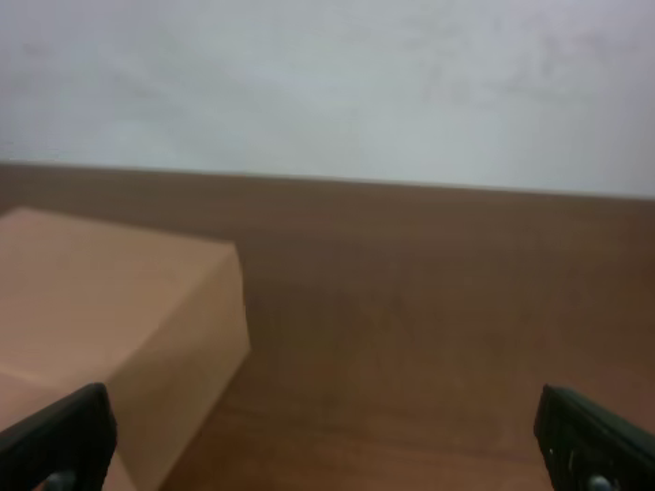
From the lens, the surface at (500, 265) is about 45.3 cm away.
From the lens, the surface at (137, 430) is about 23.0 cm away.
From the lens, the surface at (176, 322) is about 24.9 cm away.
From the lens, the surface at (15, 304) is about 25.0 cm away.
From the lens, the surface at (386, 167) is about 62.0 cm away.
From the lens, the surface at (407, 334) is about 36.9 cm away.
